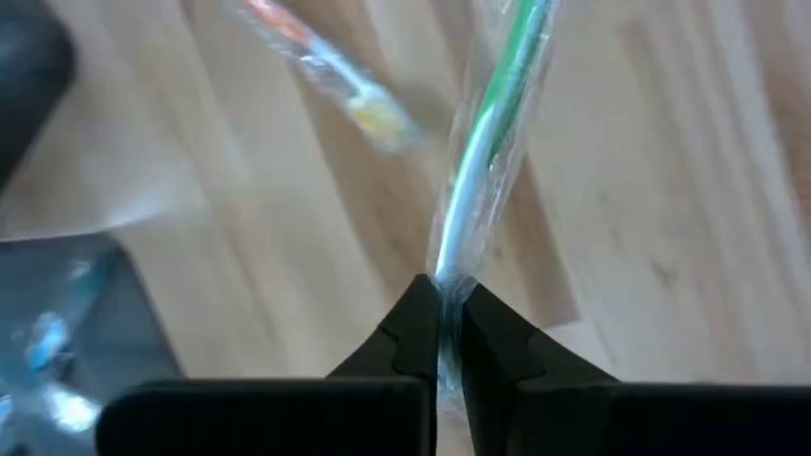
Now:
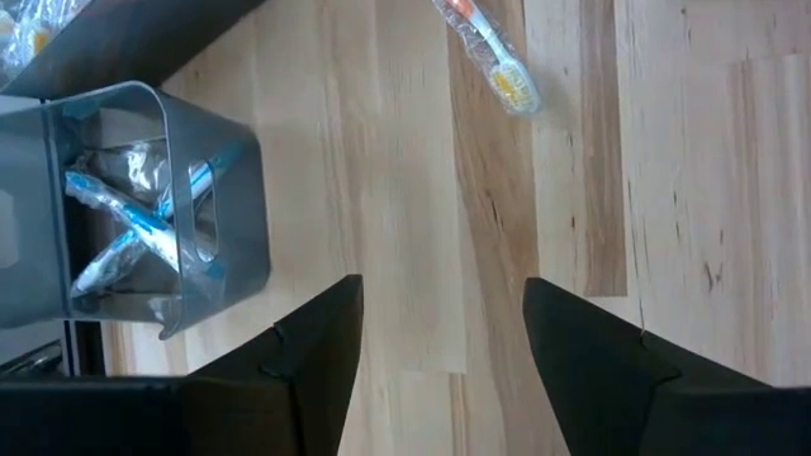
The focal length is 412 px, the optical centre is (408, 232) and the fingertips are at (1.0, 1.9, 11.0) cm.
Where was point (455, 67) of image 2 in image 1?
[311, 110]
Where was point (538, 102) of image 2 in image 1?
[415, 127]
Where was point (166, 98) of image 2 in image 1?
out of view
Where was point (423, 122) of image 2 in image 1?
[297, 181]
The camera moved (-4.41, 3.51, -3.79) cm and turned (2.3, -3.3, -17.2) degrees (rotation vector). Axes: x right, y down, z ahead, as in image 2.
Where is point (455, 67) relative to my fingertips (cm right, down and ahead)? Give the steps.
In image 1: (311, 110)
Lens distortion: small
With the camera's turn undone = (311, 110) rotated by (-2.3, 3.3, 17.2) degrees = (373, 109)
Parallax in x = 373 - 455 = -82 px
Pixels from centre = 373 - 408 = -35 px
Depth = (focal length * move right - pixels from centre * move ahead) / parallax = (412 * (-4.41) - (-35) * (-3.79)) / (-82) = (-1816.92 - 132.65) / (-82) = -1949.57 / (-82) = 23.8 cm
Right of the camera = (x - centre x) * depth / focal length = (455 - 408) * 23.8 / 412 = 2.7 cm
Down from the camera = (y - centre y) * depth / focal length = (67 - 232) * 23.8 / 412 = -9.5 cm
Offset = (right, down, depth) - fingertips = (2.7, -9.5, 23.8) - (1.0, 1.9, 11.0) = (1.7, -11.4, 12.8) cm
If I closed now, would that point be between the fingertips? no
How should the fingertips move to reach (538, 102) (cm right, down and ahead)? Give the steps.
In image 1: (415, 127)
Lens distortion: small
With the camera's turn undone = (415, 127) rotated by (-2.3, 3.3, 17.2) degrees = (466, 154)
Parallax in x = 466 - 538 = -72 px
Pixels from centre = 466 - 408 = 58 px
Depth = (focal length * move right - pixels from centre * move ahead) / parallax = (412 * (-4.41) - 58 * (-3.79)) / (-72) = (-1816.92 - (-219.82)) / (-72) = -1597.1 / (-72) = 22.2 cm
Right of the camera = (x - centre x) * depth / focal length = (538 - 408) * 22.2 / 412 = 7.0 cm
Down from the camera = (y - centre y) * depth / focal length = (102 - 232) * 22.2 / 412 = -7.0 cm
Offset = (right, down, depth) - fingertips = (7.0, -7.0, 22.2) - (1.0, 1.9, 11.0) = (6.0, -8.9, 11.2) cm
If I closed now, would that point be between the fingertips? no
